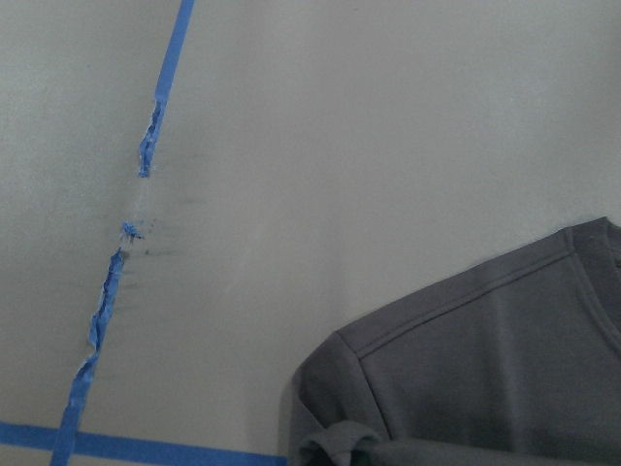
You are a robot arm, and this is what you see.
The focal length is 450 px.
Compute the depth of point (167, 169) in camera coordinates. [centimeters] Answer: 27.1 centimeters or so.
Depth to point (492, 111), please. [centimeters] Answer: About 27.4 centimeters.
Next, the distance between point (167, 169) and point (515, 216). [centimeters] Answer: It's about 20.2 centimeters.
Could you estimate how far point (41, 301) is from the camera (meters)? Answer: Approximately 0.244 meters.
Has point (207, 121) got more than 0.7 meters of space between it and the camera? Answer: no
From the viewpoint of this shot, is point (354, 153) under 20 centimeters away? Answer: no
